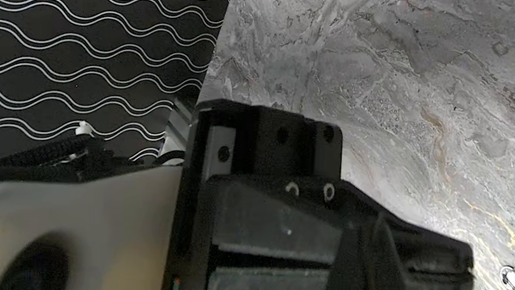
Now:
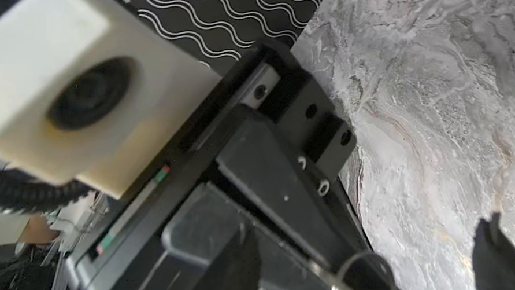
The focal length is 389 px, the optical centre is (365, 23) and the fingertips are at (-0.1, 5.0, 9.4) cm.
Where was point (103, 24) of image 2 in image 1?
out of view
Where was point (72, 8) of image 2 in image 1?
out of view
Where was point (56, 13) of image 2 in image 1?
out of view
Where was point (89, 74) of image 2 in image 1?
[11, 278]
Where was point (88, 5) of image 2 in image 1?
out of view
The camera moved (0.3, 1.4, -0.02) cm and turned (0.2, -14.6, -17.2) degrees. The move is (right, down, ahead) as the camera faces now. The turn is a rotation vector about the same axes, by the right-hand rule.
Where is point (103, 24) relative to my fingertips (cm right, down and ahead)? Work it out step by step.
Same point in image 1: out of view, so can't triangulate
Estimated depth ≈ 7.9 cm
Right of the camera = (x - centre x) * depth / focal length = (103 - 365) * 7.9 / 389 = -5.3 cm
Down from the camera = (y - centre y) * depth / focal length = (24 - 23) * 7.9 / 389 = 0.0 cm
From the fingertips = (right, down, depth) - fingertips = (-5.3, 0.0, 7.9) - (-0.1, 5.0, 9.4) = (-5.2, -5.0, -1.5) cm
Is that point where the fingertips would close? no
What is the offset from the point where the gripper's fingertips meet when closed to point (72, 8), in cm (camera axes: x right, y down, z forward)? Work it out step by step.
Same point in image 1: out of view, so can't triangulate
Estimated depth ≈ 7.7 cm
Right of the camera = (x - centre x) * depth / focal length = (72 - 365) * 7.7 / 389 = -5.8 cm
Down from the camera = (y - centre y) * depth / focal length = (8 - 23) * 7.7 / 389 = -0.3 cm
From the fingertips = (right, down, depth) - fingertips = (-5.8, -0.3, 7.7) - (-0.1, 5.0, 9.4) = (-5.7, -5.3, -1.7) cm
Is that point where the fingertips would close? no
